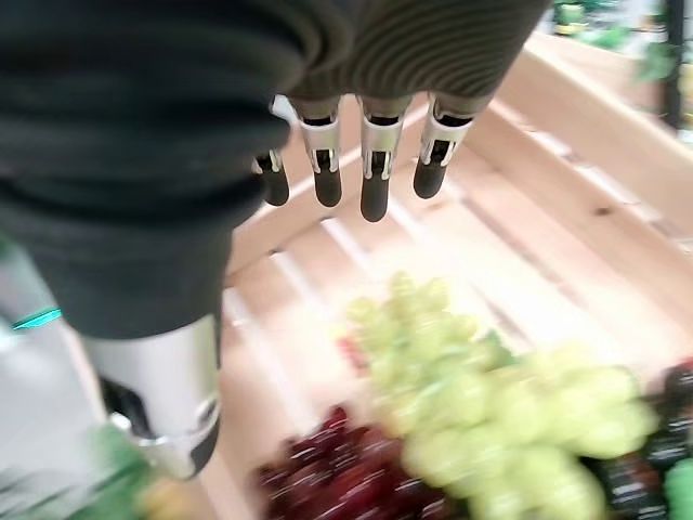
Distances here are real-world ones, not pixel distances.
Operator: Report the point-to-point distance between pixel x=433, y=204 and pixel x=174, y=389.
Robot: Approximately 24.9 centimetres.
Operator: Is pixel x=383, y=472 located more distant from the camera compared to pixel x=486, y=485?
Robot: Yes.
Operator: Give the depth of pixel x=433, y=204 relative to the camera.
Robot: Approximately 28.0 centimetres.
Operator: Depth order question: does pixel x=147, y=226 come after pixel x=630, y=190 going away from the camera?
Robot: No.
